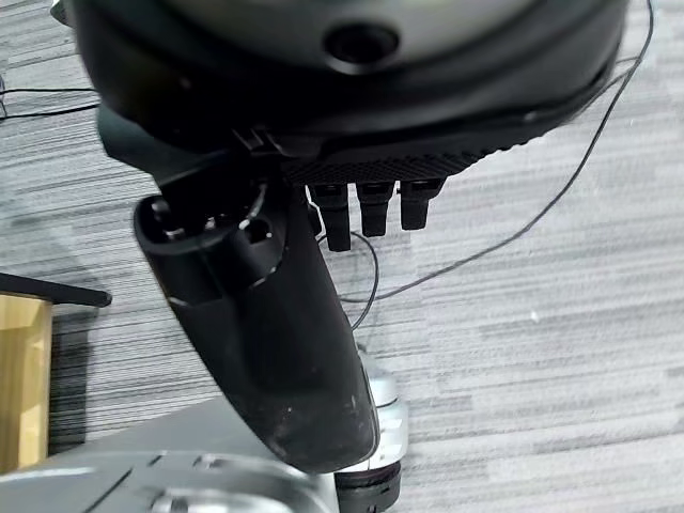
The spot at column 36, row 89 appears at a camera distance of 29.6 in.
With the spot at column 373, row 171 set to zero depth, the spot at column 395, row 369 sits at 18.5 in.
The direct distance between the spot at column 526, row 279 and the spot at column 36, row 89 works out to 45.2 in.
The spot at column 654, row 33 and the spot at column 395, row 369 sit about 33.2 in from each other.
